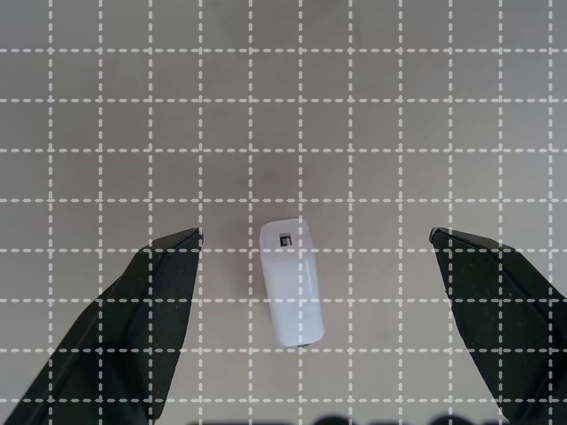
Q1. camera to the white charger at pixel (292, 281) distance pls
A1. 0.140 metres

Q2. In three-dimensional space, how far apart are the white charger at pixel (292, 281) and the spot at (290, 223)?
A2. 0.026 metres

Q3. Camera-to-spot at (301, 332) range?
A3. 0.148 metres

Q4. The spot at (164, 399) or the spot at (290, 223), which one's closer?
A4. The spot at (164, 399)

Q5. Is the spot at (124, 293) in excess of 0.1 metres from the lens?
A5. No

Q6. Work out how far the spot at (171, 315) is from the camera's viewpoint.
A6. 0.077 metres

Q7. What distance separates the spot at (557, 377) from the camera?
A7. 0.059 metres

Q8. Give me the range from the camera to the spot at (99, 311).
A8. 0.062 metres

